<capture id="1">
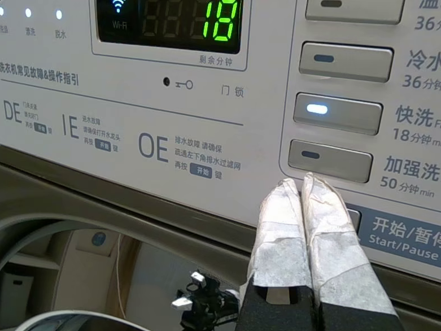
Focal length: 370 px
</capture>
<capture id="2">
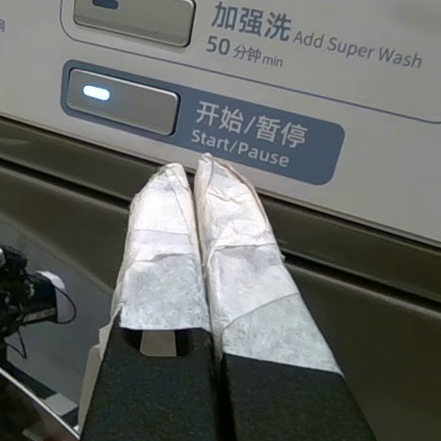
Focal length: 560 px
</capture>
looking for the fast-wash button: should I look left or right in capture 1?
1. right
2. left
1. right
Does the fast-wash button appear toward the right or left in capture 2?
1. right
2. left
2. left
